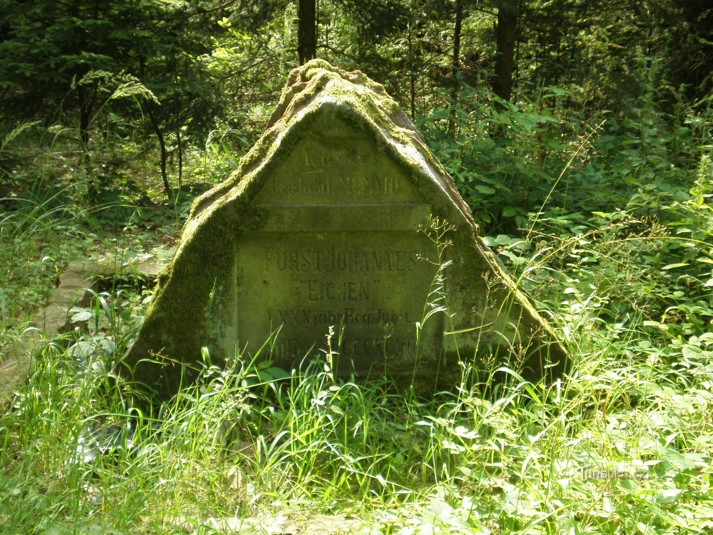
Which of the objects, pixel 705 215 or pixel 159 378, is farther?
pixel 705 215

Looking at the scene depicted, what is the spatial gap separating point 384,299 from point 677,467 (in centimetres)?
141

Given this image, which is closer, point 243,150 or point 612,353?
point 612,353

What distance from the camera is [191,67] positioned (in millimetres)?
6129

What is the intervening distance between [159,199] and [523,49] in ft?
14.9

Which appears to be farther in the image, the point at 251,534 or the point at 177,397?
the point at 177,397

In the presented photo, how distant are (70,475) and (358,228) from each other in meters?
1.53

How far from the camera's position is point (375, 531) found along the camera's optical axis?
2160mm

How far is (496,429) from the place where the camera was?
249cm

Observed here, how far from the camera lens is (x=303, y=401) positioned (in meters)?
2.71

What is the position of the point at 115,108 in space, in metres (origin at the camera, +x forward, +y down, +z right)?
(6.13, -1.43, -2.17)

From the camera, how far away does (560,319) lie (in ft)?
11.0

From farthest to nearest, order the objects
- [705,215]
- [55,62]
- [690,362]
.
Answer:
[55,62], [705,215], [690,362]

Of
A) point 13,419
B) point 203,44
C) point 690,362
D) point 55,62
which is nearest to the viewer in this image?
point 13,419

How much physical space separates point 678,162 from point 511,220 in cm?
185

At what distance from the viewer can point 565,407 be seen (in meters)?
2.61

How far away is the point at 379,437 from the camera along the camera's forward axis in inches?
108

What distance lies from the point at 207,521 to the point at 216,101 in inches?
177

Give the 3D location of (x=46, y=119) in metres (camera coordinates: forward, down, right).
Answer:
(5.87, -1.28, -2.68)

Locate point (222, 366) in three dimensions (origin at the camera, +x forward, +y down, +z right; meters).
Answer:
(3.10, 0.45, -0.61)

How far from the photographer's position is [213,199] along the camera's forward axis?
321 centimetres

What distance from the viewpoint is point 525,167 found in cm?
484

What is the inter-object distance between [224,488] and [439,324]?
1266mm
